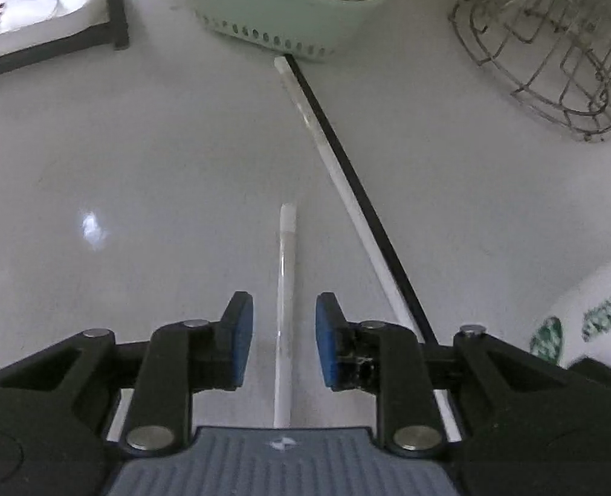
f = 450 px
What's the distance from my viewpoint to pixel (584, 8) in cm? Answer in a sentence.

I'd say 29.7 cm.

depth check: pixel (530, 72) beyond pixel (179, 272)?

Yes.

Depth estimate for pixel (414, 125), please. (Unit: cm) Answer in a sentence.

I'd say 25.9 cm.

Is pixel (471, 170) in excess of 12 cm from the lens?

Yes.

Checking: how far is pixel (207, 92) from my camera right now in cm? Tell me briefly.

24.4 cm.

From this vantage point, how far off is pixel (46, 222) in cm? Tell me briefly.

Close to 19.2 cm.

